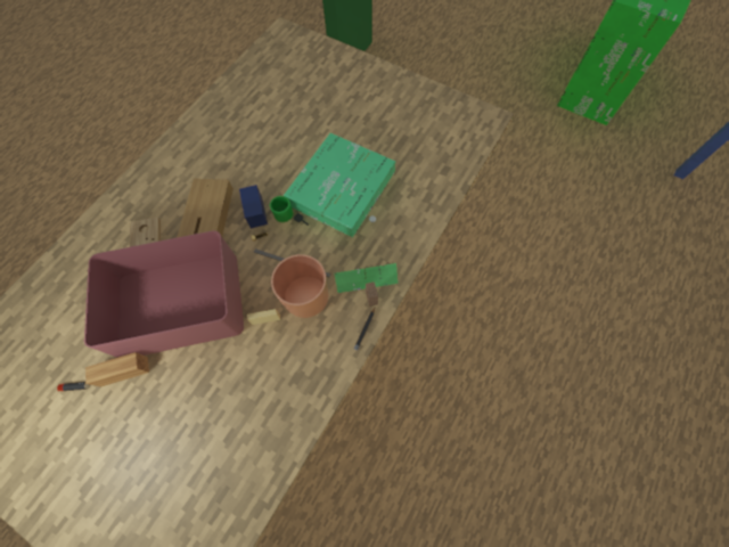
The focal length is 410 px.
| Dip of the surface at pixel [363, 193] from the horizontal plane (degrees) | 0° |
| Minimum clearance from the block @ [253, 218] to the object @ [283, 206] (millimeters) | 20 mm |
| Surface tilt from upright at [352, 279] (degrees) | 38° |
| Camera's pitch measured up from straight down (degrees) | 23° |
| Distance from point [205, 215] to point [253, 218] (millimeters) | 134 mm |
